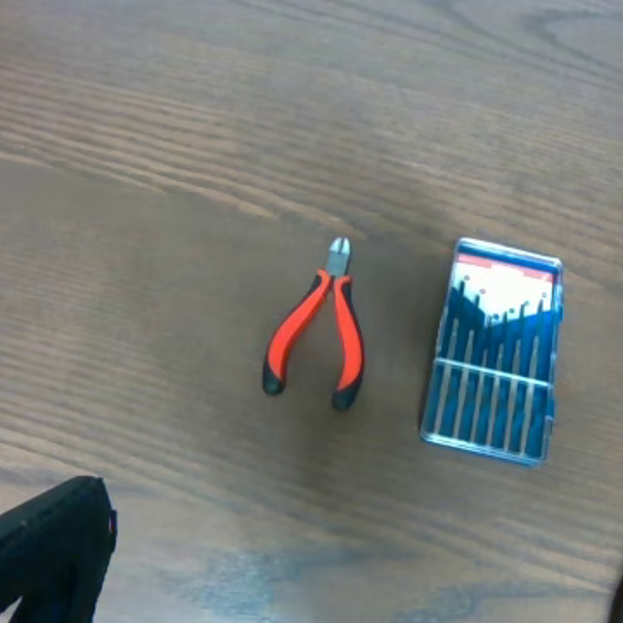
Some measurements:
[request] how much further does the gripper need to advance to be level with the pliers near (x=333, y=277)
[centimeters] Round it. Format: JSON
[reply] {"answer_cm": 25}
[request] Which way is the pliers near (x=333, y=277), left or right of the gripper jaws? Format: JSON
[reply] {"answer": "left"}
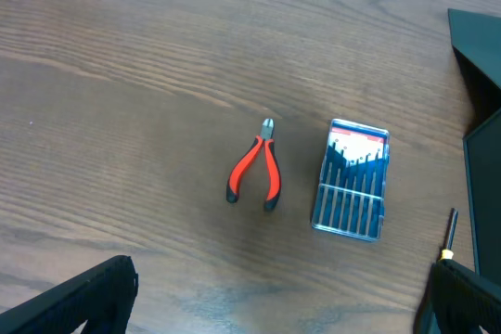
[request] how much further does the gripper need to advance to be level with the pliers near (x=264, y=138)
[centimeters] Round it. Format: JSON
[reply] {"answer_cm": 25}
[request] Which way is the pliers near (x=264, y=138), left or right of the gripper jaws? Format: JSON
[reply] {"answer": "left"}
